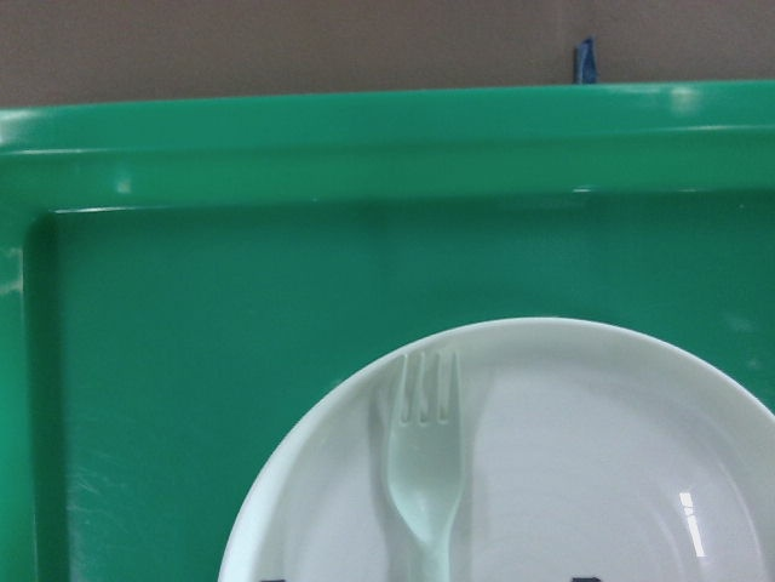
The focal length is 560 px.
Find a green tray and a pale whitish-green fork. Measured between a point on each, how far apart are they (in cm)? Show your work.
Green tray: pixel (211, 260), depth ≈ 18.4 cm
Pale whitish-green fork: pixel (424, 472), depth ≈ 17.4 cm
Gap across the image ≈ 9.6 cm
Depth gap = 18.4 − 17.4 = 1.0 cm
Total distance = √(gap across the image² + depth gap²) = √(9.6² + 1.0²) = 9.7 cm
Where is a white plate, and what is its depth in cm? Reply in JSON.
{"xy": [620, 457], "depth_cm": 17.3}
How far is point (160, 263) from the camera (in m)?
0.184
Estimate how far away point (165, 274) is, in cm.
18.4
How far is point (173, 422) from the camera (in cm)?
18.4
